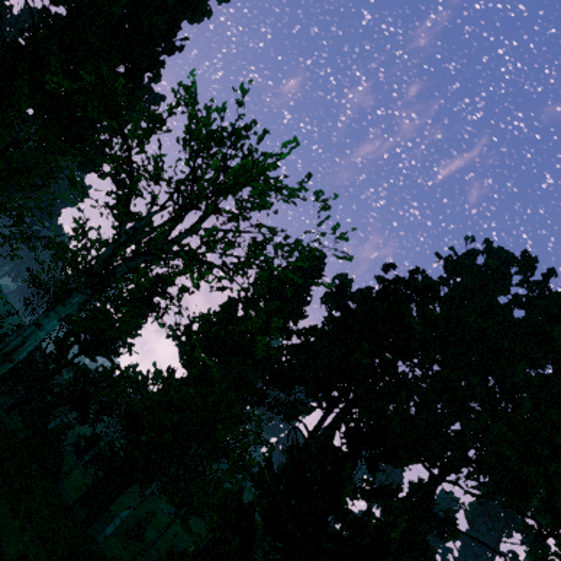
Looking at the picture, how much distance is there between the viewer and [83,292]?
73.8 ft

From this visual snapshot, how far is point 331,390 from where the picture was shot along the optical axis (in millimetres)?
25687

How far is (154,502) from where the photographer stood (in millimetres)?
66110

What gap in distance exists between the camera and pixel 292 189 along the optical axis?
76.2ft

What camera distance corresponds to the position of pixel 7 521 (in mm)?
16697

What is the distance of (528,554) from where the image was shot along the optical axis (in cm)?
4918

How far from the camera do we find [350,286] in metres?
51.0

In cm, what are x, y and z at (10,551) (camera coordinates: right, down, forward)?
(-958, 955, 1579)

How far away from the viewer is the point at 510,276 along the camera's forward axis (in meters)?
60.9

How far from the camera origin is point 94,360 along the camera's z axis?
54.4 metres
